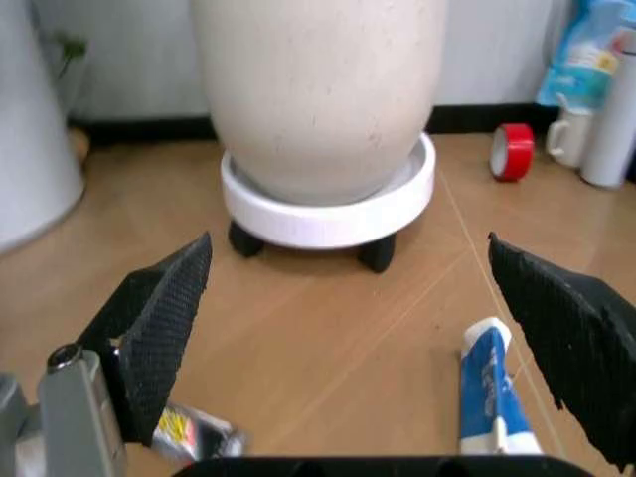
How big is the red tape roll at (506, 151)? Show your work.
True size ~ 8.2 cm
Endpoints: (491, 150), (532, 154)
Size in pixels = sqrt((532 - 491)**2 + (154 - 150)**2) = 41 px
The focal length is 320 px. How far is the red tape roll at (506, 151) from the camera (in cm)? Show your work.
Depth = focal length * true size / size in pixels = 320 * 8.2 / 41 = 64.0 cm
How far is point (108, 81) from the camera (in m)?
0.928
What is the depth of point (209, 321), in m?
0.473
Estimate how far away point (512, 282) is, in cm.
10.9
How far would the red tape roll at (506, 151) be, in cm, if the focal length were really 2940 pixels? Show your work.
Depth = focal length * true size / size in pixels = 2940 * 8.2 / 41 = 588.0 cm
